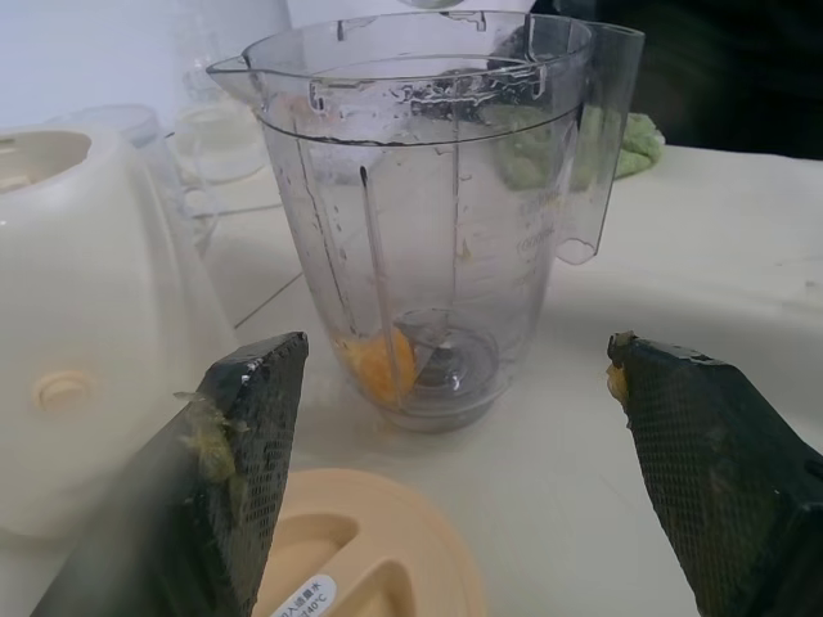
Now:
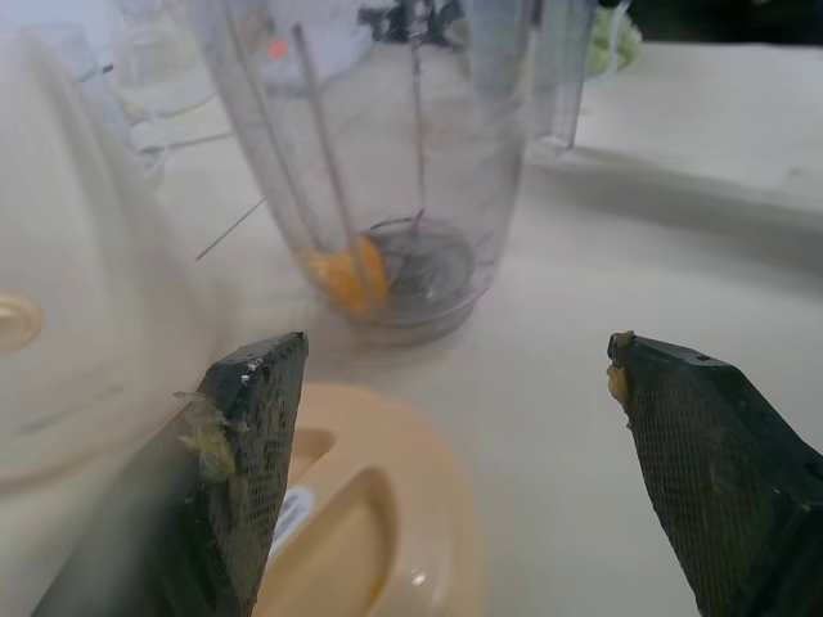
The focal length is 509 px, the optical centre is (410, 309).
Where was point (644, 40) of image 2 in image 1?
[667, 144]
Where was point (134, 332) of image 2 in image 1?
[180, 404]
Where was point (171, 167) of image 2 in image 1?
[218, 234]
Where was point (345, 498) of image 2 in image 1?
[364, 586]
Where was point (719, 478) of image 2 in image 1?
on the gripper
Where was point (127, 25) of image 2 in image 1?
[193, 103]
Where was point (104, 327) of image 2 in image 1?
[156, 399]
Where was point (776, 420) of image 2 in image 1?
on the gripper
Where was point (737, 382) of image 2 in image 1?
on the gripper
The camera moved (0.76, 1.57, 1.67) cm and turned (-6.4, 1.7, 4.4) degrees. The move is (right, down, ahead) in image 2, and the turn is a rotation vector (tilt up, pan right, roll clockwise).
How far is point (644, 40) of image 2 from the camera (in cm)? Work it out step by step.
Match in image 1: (667, 144)
Lens distortion: small
With the camera's turn undone = (667, 144) rotated by (6.4, -1.7, -4.4) degrees = (644, 62)
Shift in y = 62 - 40 = 22 px
Pixels from centre = 62 - 309 = -247 px
Depth = (focal length * move down - pixels from centre * move ahead) / shift = (509 * 1.57 - (-247) * 1.67) / 22 = (799.13 - (-412.49)) / 22 = 1211.62 / 22 = 55.1 cm
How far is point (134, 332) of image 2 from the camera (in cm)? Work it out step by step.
Match in image 1: (180, 404)
Lens distortion: small
With the camera's turn undone = (180, 404) rotated by (6.4, -1.7, -4.4) degrees = (171, 365)
Shift in x = 171 - 134 = 37 px
Pixels from centre = 171 - 410 = -239 px
Depth = (focal length * move right - pixels from centre * move ahead) / shift = (509 * 0.76 - (-239) * 1.67) / 37 = (386.84 - (-399.13)) / 37 = 785.97 / 37 = 21.2 cm
